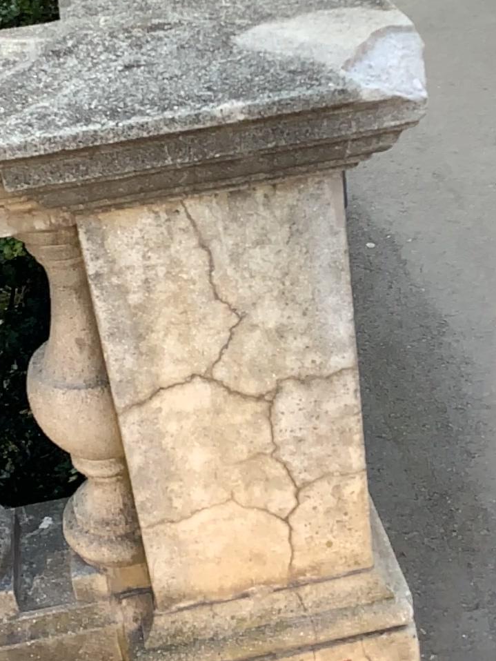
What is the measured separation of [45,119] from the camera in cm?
117

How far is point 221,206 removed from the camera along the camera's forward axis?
1.36 m

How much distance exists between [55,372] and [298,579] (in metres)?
0.50

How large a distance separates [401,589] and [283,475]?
1.12 feet

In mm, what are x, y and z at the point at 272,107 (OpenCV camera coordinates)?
(27, -241, 1171)

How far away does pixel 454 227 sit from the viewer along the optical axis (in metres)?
3.03

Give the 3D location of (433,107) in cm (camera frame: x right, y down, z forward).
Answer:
(64, -76, 372)

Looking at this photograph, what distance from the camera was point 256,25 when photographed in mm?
1295

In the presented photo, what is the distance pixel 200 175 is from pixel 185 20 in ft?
0.70

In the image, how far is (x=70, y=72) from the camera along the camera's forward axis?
1245mm

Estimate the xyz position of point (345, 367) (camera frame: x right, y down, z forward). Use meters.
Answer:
(0.14, 0.05, 1.55)

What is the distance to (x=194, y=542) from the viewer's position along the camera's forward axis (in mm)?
1661

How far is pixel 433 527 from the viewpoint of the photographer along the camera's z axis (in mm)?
2097

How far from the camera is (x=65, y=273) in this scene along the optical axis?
1474mm

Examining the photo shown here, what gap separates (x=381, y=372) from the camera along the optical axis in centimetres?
250
